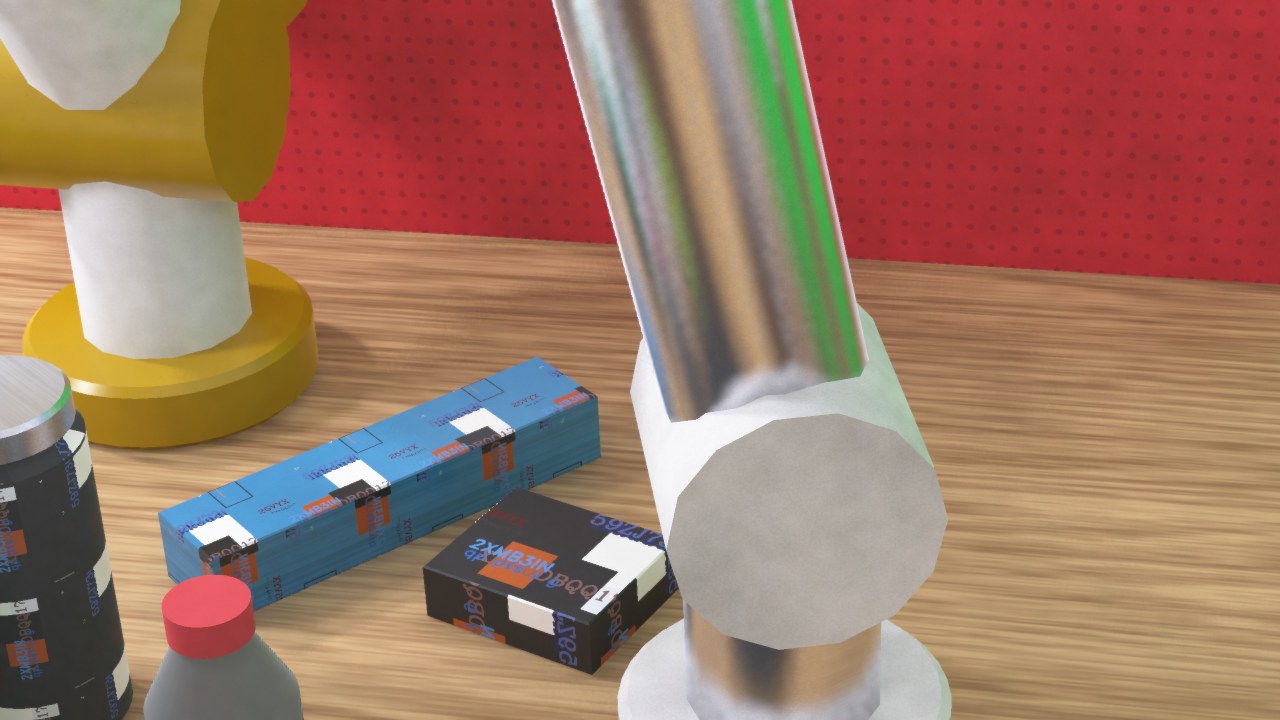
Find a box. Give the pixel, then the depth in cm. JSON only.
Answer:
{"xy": [551, 579], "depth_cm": 101.5}

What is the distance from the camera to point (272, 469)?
1.08m

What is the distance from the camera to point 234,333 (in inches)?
46.70

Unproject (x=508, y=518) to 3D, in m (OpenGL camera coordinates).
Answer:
(-0.057, -0.068, -1.055)

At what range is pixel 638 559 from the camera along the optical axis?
102.5cm

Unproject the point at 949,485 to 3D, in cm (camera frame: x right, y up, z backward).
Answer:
(14.1, -5.7, -111.3)

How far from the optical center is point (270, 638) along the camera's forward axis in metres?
1.03

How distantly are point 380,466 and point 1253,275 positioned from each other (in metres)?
0.48

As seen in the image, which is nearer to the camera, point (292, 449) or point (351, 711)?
point (351, 711)

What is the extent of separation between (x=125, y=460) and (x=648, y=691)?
0.34 meters

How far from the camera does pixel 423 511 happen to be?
1.09 m

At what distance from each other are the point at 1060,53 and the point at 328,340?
0.40 m

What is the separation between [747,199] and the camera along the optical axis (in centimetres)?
78.6

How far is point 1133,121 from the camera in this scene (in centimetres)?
123.2

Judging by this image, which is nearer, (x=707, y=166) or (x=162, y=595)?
(x=707, y=166)

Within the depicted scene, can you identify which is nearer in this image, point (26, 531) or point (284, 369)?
point (26, 531)

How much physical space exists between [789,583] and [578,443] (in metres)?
0.30

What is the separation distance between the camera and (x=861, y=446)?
32.25 inches
